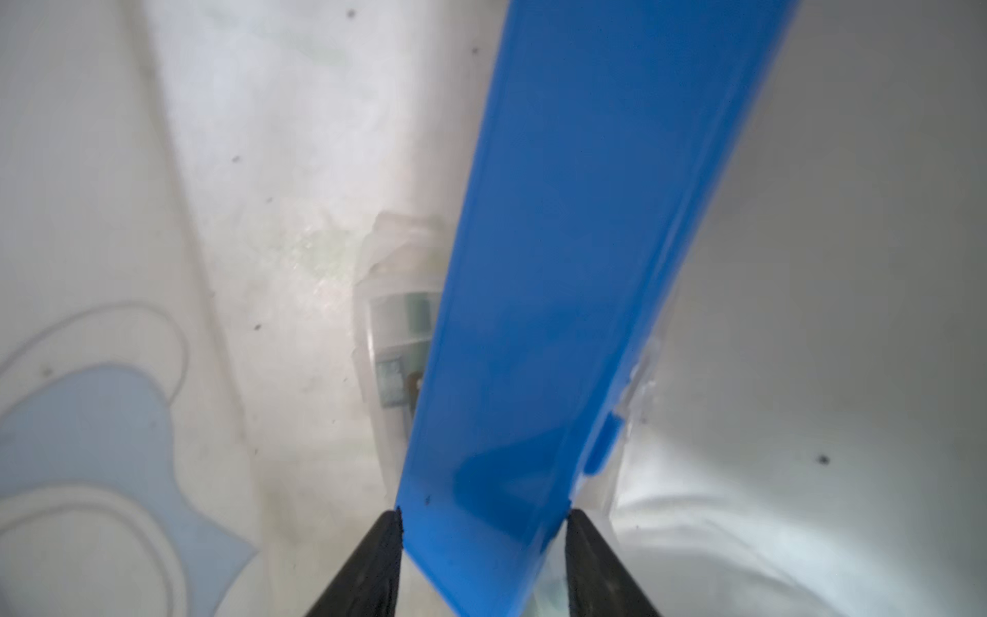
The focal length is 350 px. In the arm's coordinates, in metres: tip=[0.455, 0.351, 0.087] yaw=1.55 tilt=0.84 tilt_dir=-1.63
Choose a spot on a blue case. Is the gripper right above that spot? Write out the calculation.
Blue case: pixel (543, 236)
Spot straight below the gripper: (496, 508)
Error right in the image ~ -0.004 m
Error up in the image ~ 0.068 m
Image right, in the arm's axes = (cos(yaw), sin(yaw)) = (cos(1.55), sin(1.55)) = (0.021, 1.000)
Image up, in the arm's axes = (-sin(yaw), cos(yaw)) = (-1.000, 0.021)
Move = error right * image right + error up * image up = -0.004 * (0.021, 1.000) + 0.068 * (-1.000, 0.021) = (-0.068, -0.003) m
New position = tip + move = (0.455, 0.351) + (-0.068, -0.003) = (0.387, 0.348) m
Length of the move = sqrt((-0.068)**2 + (-0.003)**2) = 0.068 m
Lined up (within 0.02 m)? 0.068 >= 0.02, so no
